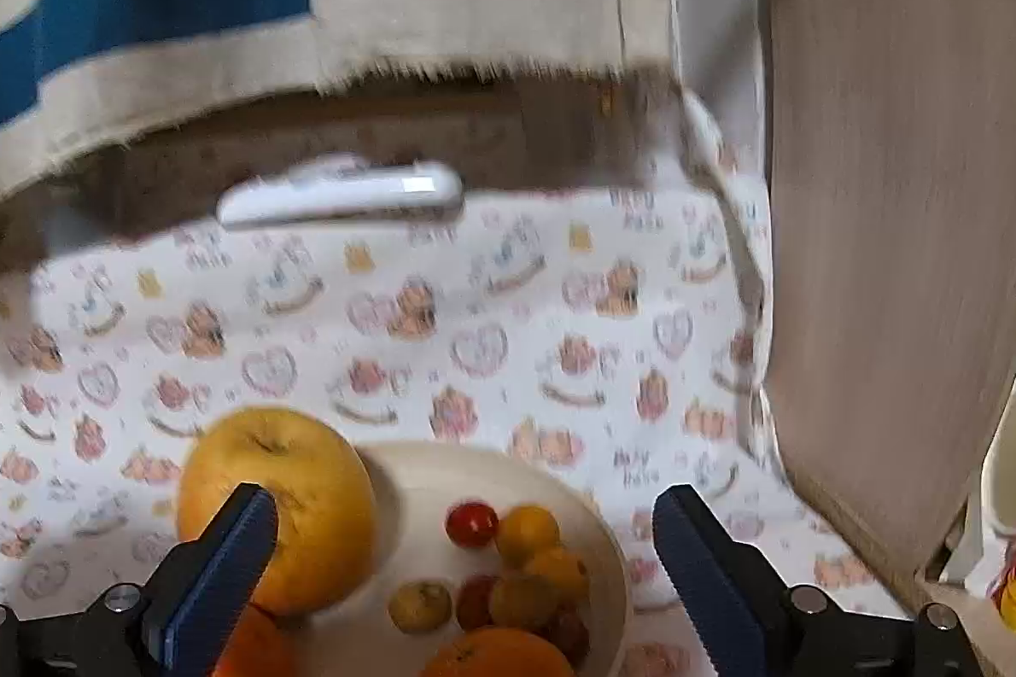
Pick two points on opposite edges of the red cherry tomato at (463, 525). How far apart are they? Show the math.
True size ≈ 2.4 cm
Opposite edges: (445, 525), (498, 525)
Size in pixels = 498 - 445 = 53 px
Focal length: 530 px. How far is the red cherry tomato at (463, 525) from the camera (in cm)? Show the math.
Depth = focal length * true size / size in pixels = 530 * 2.4 / 53 = 24.0 cm
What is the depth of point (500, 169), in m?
0.377
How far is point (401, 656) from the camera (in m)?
0.177
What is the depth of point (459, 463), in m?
0.268
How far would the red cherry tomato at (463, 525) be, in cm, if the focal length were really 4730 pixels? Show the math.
Depth = focal length * true size / size in pixels = 4730 * 2.4 / 53 = 214.2 cm
